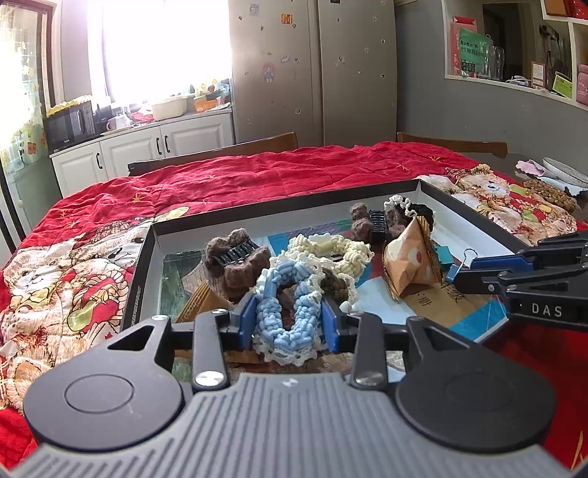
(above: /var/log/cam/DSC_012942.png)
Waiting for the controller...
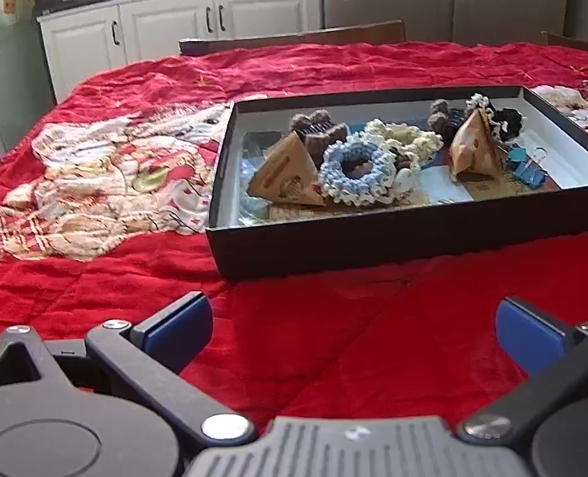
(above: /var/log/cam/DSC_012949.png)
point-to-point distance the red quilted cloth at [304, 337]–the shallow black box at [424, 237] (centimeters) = 10.0
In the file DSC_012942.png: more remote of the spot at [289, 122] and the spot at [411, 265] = spot at [289, 122]
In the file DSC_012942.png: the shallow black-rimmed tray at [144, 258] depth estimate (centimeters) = 20.5
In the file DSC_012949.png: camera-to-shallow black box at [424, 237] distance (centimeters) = 27.9
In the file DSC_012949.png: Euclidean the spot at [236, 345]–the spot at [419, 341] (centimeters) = 10.1
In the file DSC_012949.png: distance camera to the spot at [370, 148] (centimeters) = 34.1
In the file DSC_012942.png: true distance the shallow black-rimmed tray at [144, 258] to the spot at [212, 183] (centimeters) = 24.1
